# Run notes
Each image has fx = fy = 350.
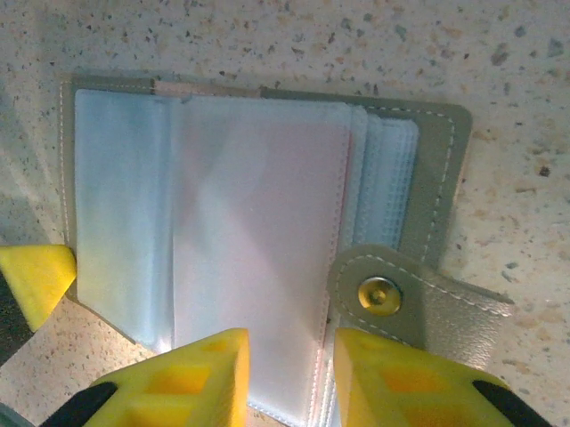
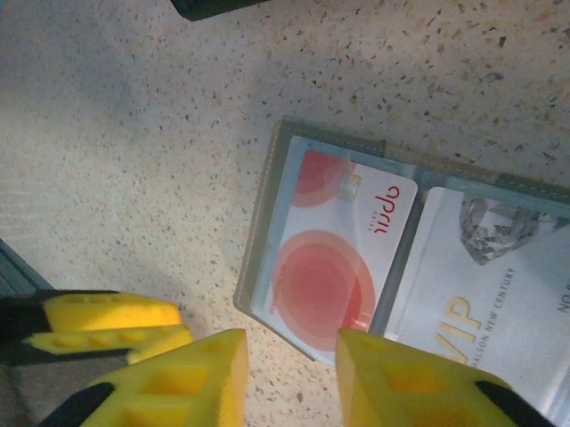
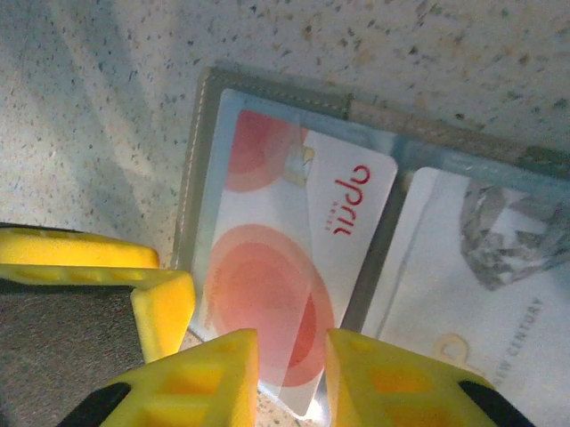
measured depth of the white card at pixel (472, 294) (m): 0.08
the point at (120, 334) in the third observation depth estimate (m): 0.09
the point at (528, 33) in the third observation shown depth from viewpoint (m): 0.07
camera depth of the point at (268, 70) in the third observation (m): 0.11
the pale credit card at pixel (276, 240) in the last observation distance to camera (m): 0.11
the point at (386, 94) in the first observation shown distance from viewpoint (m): 0.09
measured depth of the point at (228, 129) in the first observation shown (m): 0.11
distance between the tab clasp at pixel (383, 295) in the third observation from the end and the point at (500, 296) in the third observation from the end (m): 0.03
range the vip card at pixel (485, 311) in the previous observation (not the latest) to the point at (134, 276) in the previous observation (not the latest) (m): 0.24
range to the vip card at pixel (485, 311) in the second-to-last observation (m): 0.12
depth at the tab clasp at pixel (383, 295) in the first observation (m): 0.09
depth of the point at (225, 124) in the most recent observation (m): 0.12
